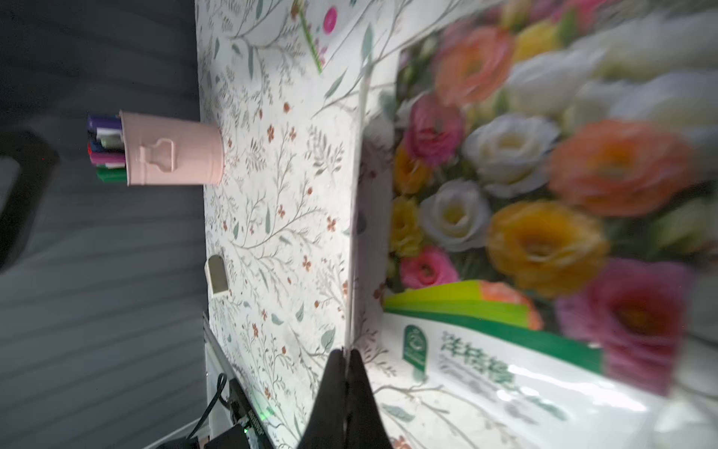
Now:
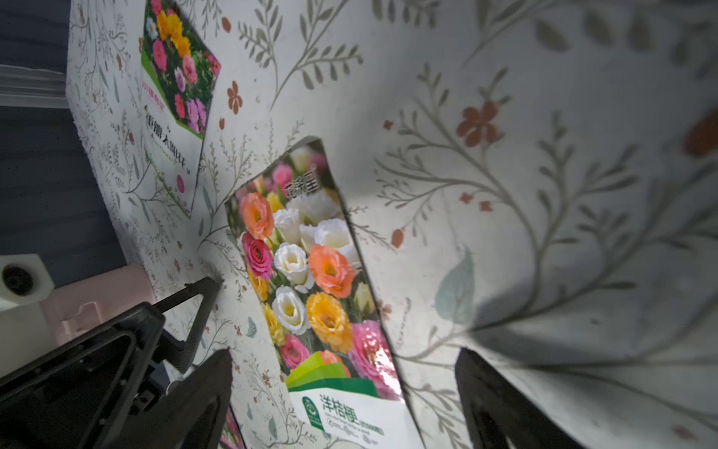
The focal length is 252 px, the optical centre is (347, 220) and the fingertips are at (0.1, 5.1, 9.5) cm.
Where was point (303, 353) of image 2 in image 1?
[443, 275]
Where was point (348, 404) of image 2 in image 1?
[506, 360]
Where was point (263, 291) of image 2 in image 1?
[414, 180]
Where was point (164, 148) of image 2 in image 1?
out of view
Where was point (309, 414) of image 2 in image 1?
[407, 345]
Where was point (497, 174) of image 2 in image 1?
out of view
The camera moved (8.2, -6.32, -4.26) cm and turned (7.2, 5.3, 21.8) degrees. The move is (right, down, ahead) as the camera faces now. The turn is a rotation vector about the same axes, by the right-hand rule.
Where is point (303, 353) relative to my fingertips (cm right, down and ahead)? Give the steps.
Same point in image 1: (443, 275)
Lens distortion: small
With the camera's turn undone = (443, 275) rotated by (-7.2, -5.3, -21.8) degrees = (439, 270)
Shift in x = 439 - 303 = 136 px
Pixels from centre = 439 - 347 = 92 px
Depth = (focal length * move right - pixels from centre * move ahead) / shift = (252 * 8.2 - 92 * (-4.26)) / 136 = (2066.4 - (-391.92)) / 136 = 2458.32 / 136 = 18.1 cm
Right of the camera ≈ -3.2 cm
Down from the camera ≈ 9.0 cm
Offset = (right, down, depth) - fingertips = (-3.2, 9.0, 18.1) - (0.1, 5.1, 9.5) = (-3.3, 3.9, 8.6) cm
If I closed now, would that point be between the fingertips? no
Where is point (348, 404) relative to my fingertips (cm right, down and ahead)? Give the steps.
Same point in image 1: (506, 360)
Lens distortion: small
With the camera's turn undone = (506, 360) rotated by (-7.2, -5.3, -21.8) degrees = (530, 326)
Shift in x = 530 - 348 = 182 px
Pixels from centre = 530 - 347 = 183 px
Depth = (focal length * move right - pixels from centre * move ahead) / shift = (252 * 8.2 - 183 * (-4.26)) / 182 = (2066.4 - (-779.58)) / 182 = 2845.98 / 182 = 15.6 cm
Right of the camera ≈ 0.1 cm
Down from the camera ≈ 10.6 cm
Offset = (right, down, depth) - fingertips = (0.1, 10.6, 15.6) - (0.1, 5.1, 9.5) = (0.0, 5.5, 6.1) cm
If I closed now, would that point be between the fingertips? no
